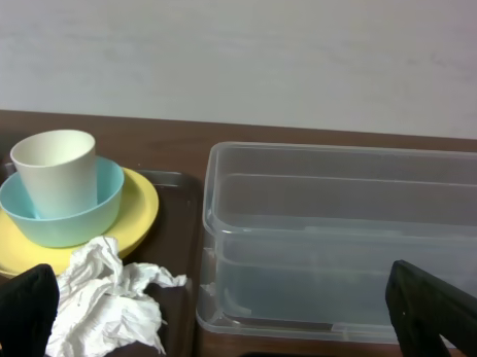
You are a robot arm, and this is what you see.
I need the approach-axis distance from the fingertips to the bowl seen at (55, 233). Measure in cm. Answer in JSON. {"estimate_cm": 17.6}
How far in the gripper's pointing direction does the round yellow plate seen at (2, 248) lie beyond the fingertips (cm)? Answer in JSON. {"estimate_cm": 18.1}
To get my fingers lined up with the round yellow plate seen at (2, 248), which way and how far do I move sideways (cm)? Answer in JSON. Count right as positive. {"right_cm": -20.2}
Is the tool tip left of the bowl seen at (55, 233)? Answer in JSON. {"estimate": false}
